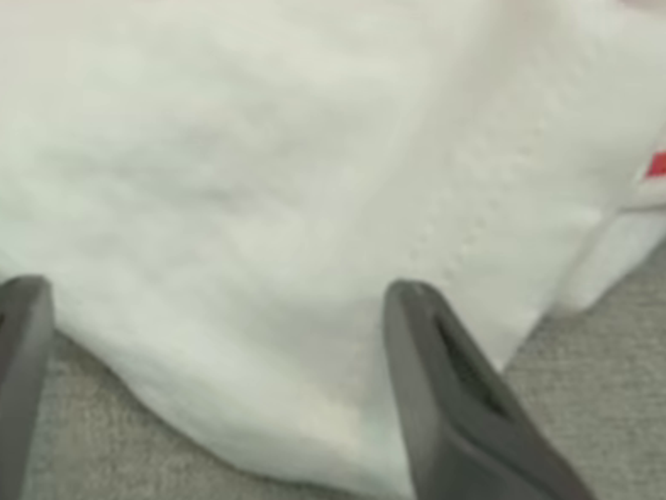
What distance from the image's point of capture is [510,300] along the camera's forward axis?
0.379 feet

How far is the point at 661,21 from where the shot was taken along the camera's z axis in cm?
11.3

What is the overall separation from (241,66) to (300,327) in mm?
37

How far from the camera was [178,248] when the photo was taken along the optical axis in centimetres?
11.4

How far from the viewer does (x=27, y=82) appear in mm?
111

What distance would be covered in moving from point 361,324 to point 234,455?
0.026 metres

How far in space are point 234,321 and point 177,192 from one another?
0.020 meters

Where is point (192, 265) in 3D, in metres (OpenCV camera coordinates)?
(-0.020, 0.002, 0.114)

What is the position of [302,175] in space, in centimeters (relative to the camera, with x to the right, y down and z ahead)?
(-0.4, -1.1, 11.5)

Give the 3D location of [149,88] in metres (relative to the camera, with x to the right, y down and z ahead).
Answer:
(-0.025, -0.022, 0.111)

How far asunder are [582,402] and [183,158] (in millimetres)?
78

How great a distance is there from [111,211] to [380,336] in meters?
0.041

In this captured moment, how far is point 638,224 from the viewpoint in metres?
0.139

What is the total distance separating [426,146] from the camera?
11.6 cm

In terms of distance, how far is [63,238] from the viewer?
0.112 meters

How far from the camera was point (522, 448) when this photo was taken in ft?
0.270

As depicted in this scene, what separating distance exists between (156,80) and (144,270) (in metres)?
0.026

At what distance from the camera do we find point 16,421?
82 mm
